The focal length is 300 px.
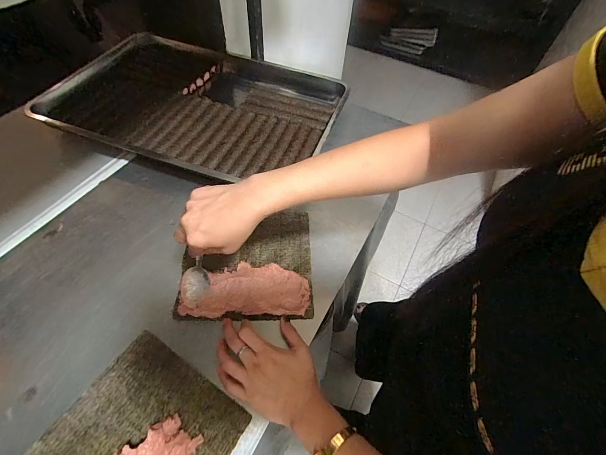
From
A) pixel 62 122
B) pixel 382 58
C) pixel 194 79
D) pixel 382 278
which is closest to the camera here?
pixel 62 122

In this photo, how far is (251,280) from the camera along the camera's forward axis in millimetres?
455

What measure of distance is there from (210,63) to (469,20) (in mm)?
2280

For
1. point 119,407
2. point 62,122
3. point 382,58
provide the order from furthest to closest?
point 382,58 > point 62,122 > point 119,407

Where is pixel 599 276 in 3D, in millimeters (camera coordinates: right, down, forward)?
(144, 24, 147)

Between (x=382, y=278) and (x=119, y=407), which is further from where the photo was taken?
(x=382, y=278)

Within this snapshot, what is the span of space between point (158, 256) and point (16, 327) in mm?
199

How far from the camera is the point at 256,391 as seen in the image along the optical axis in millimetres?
363

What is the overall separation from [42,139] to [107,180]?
157 mm

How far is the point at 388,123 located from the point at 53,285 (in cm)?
71.8

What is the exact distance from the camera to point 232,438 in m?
0.352

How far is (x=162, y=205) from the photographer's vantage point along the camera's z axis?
21.34 inches

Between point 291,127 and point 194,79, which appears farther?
point 194,79

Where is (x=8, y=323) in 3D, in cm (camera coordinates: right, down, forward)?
(-40.8, 13.2, 41.7)

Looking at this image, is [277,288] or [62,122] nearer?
[277,288]

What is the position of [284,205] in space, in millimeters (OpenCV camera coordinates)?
(-21, -25, 336)

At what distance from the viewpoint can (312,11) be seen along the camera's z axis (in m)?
1.097

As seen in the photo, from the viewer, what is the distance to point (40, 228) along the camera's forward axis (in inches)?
19.61

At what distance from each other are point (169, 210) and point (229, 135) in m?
0.202

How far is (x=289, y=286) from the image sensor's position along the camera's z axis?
45.7 centimetres

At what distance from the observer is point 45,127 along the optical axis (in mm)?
584

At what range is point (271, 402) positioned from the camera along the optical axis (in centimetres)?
35.3

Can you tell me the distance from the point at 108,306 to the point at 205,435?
0.767 ft
